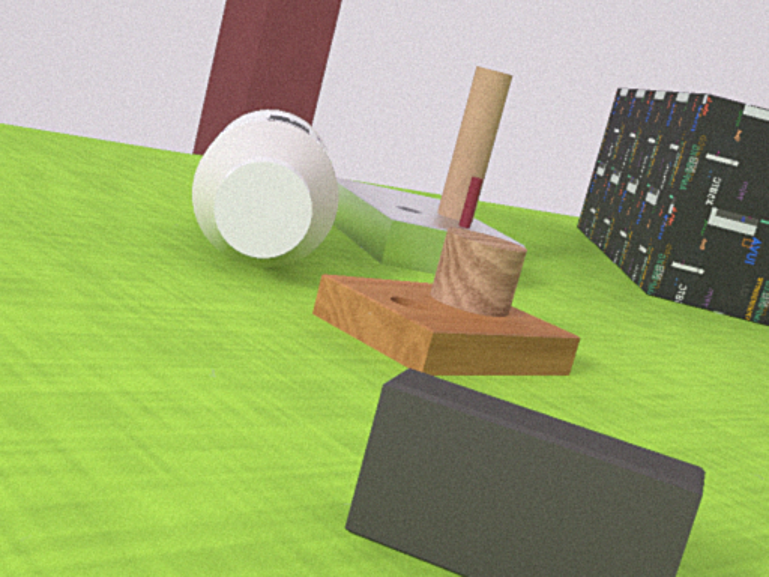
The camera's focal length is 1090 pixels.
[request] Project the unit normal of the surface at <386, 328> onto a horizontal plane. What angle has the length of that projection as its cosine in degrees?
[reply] 0
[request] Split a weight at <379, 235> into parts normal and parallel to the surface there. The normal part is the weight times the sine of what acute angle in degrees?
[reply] 0
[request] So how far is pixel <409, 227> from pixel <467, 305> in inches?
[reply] 4.6
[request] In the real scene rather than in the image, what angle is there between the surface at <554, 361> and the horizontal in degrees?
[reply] 90
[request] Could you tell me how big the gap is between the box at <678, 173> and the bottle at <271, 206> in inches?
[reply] 7.4
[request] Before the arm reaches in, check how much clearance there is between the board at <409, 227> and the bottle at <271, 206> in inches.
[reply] 1.0
